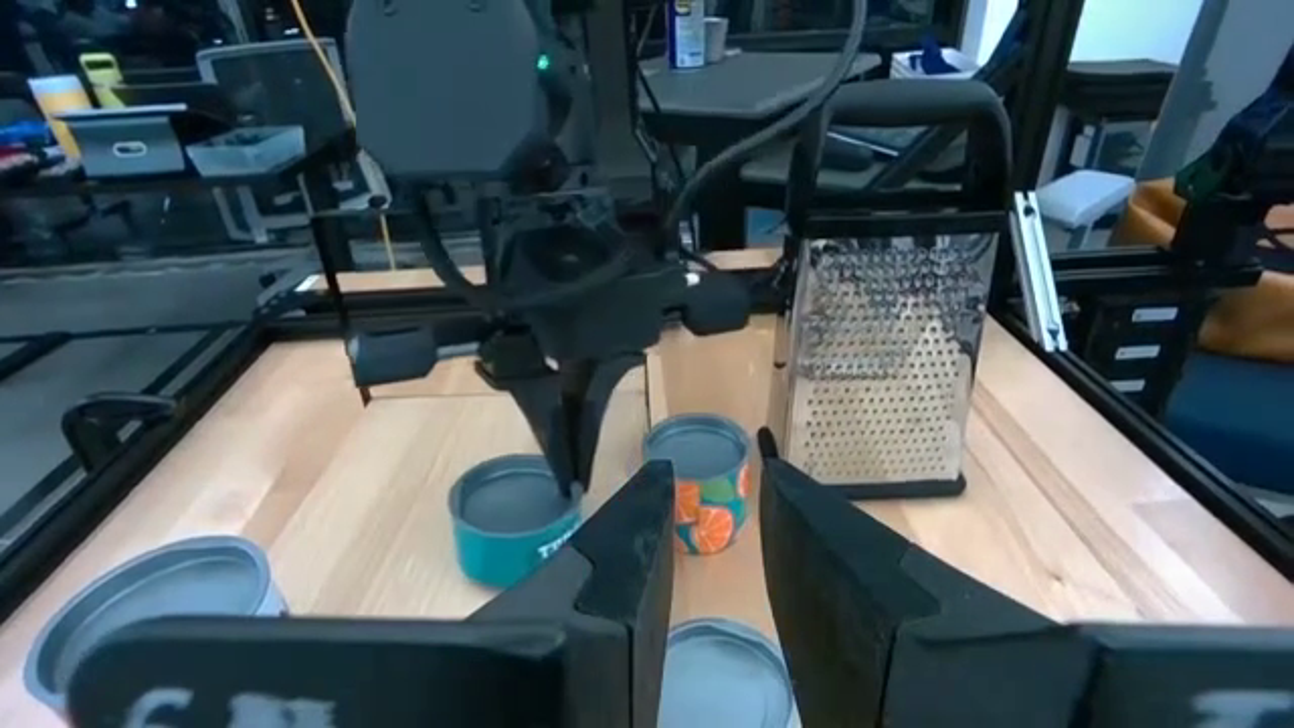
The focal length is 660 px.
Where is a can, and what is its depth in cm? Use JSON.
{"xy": [698, 441], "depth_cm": 39.8}
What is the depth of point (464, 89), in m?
0.201
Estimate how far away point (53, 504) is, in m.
0.428
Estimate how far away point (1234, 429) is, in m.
0.940
